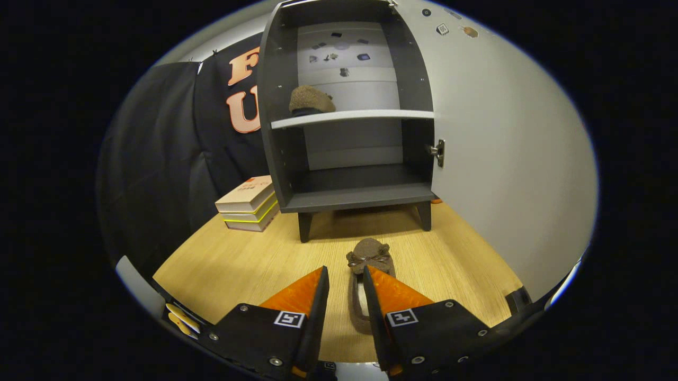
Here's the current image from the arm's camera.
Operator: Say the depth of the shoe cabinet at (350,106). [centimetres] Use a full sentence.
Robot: The estimated depth of the shoe cabinet at (350,106) from the camera is 50.2 centimetres.
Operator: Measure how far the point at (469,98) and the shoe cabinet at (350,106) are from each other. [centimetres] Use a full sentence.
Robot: The estimated distance from the shoe cabinet at (350,106) to the point at (469,98) is 42.0 centimetres.
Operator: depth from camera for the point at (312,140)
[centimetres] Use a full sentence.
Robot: From the lens, the point at (312,140) is about 53.5 centimetres away.
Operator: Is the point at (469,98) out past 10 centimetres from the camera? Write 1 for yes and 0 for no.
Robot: 1
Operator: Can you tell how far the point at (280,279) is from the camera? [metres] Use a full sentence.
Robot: Seen from the camera, the point at (280,279) lies at a depth of 0.296 metres.
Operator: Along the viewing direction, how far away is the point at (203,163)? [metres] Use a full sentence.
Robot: In this image, the depth of the point at (203,163) is roughly 0.732 metres.
